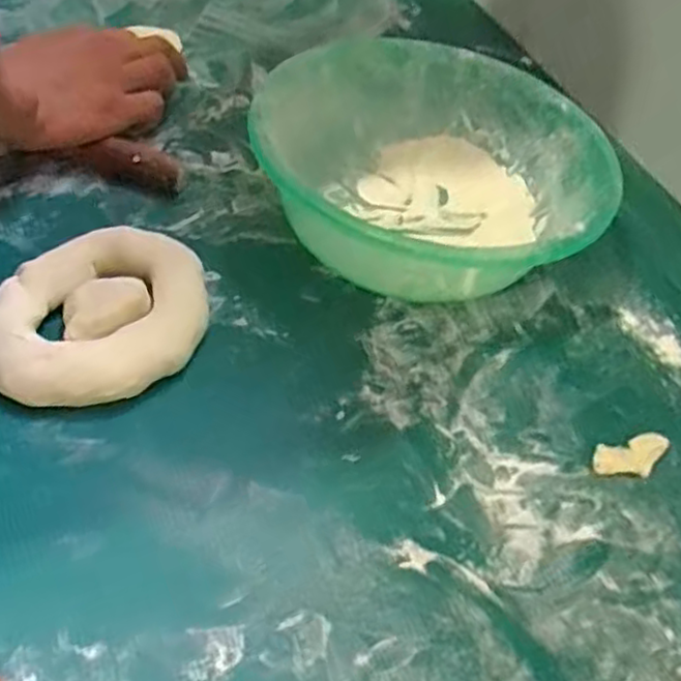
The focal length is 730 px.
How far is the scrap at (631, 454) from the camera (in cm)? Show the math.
Edges: (593, 451), (667, 451)
Actual size: about 4.1 cm
Size in the image = 667 - 593 = 74 px
Depth = focal length * actual size / size in the image = 730 * 4.1 / 74 = 40.4 cm
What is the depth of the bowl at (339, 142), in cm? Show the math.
Edges: (255, 158), (620, 161)
Actual size: about 24.7 cm
Size in the image = sqrt((620 - 255)^2 + (161 - 158)^2) = 365 px
Depth = focal length * actual size / size in the image = 730 * 24.7 / 365 = 49.4 cm
